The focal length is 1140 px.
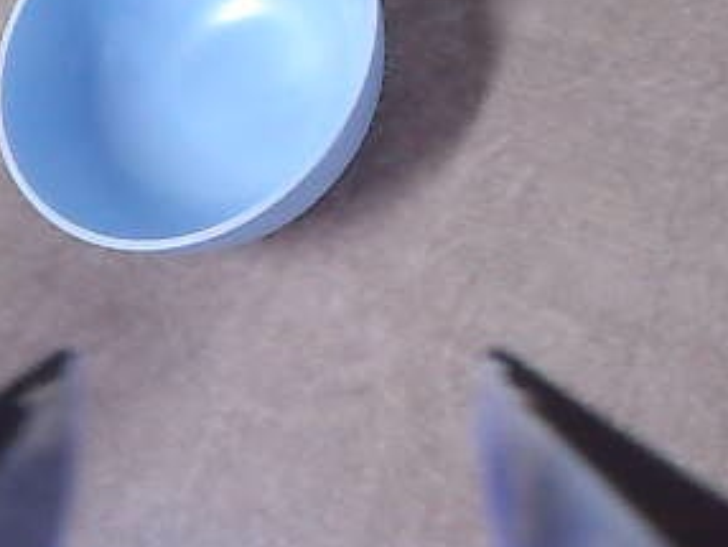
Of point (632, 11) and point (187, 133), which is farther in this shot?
point (187, 133)

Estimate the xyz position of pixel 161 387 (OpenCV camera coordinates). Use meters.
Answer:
(-0.069, 0.039, 0.391)

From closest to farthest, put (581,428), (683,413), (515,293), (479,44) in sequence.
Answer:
(581,428)
(683,413)
(515,293)
(479,44)

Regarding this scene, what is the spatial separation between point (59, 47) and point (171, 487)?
156 millimetres

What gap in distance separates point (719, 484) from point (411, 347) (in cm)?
9.6

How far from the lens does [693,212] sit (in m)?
0.348

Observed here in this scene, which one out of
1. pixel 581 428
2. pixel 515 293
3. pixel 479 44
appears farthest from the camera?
pixel 479 44

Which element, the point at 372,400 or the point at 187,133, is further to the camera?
the point at 187,133

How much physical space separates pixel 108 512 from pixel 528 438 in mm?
293

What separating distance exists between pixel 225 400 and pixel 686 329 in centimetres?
14.6

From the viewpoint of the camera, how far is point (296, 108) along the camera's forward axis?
1.300 feet

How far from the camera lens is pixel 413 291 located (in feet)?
1.217

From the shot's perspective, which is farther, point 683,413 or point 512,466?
point 683,413

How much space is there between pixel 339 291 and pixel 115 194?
83 mm

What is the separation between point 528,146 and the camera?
14.60 inches

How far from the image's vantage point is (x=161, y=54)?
41.3 cm

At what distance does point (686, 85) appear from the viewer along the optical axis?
359 millimetres

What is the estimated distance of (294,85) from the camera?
399 millimetres

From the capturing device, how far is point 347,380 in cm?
37.1

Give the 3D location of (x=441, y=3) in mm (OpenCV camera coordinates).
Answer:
(27, -94, 395)

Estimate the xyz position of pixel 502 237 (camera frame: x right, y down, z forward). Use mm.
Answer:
(44, -11, 366)

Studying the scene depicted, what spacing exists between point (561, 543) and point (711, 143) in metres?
0.263

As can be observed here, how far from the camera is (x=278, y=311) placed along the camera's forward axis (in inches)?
15.14
